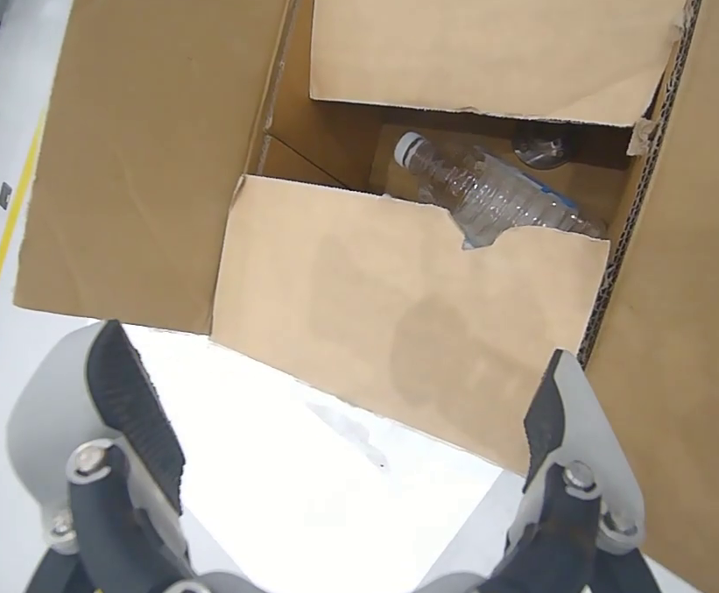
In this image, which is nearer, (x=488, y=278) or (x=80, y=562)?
(x=80, y=562)

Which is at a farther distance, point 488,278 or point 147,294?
point 147,294

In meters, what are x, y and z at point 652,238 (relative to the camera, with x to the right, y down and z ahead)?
(0.126, -0.025, 0.182)

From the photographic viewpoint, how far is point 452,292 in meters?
0.224

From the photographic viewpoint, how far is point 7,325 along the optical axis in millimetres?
1919

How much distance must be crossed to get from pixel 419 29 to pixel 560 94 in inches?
3.98

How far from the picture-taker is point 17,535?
176.5cm

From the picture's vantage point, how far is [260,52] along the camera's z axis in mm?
285

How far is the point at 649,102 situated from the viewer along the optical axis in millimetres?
215

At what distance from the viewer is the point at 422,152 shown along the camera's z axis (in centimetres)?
37.7

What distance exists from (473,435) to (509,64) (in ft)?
0.696

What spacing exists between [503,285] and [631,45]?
139mm

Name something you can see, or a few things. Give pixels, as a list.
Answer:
- clear plastic bottle [491,195]

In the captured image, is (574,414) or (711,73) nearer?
(574,414)

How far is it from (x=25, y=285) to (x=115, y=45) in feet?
0.491

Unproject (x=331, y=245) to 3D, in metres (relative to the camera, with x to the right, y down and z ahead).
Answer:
(-0.017, -0.031, 0.258)

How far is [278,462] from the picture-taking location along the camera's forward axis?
0.458 metres

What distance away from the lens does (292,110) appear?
12.30 inches
